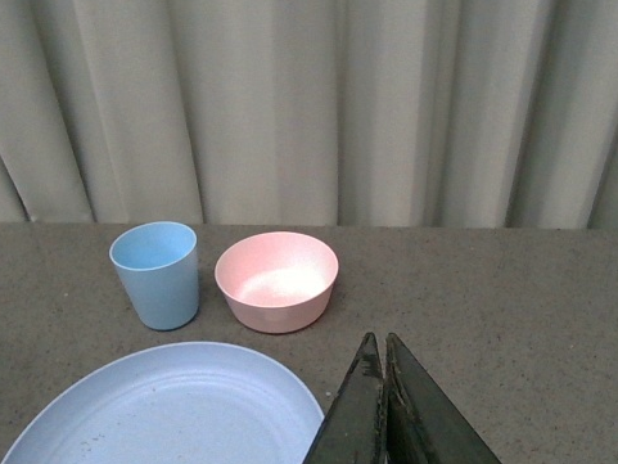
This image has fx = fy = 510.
deeper of point x=68, y=63 and point x=459, y=406:
point x=68, y=63
point x=199, y=76/point x=165, y=288 closer to camera:
point x=165, y=288
distance from point x=459, y=406 to point x=312, y=75 (cm):
36.2
distance camera to point x=563, y=31 (cm):
54.3
true distance point x=68, y=63 to point x=165, y=288 (cm):
29.5
point x=449, y=91 distance from point x=563, y=31 (cm):
13.4
